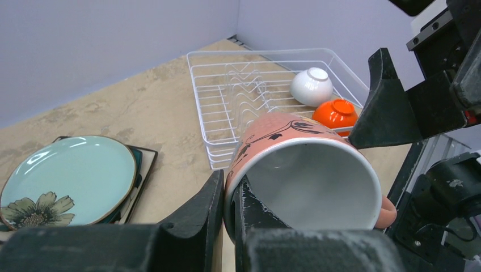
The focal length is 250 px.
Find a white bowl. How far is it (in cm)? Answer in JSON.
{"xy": [311, 84], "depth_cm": 62.3}
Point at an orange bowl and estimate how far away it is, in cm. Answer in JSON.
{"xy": [336, 114], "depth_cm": 55.2}
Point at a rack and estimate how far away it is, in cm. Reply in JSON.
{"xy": [243, 77], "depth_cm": 74.9}
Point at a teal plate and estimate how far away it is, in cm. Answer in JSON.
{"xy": [69, 185], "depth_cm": 41.6}
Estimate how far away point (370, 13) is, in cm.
62.8
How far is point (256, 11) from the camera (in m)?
0.86
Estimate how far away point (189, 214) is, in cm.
8.4
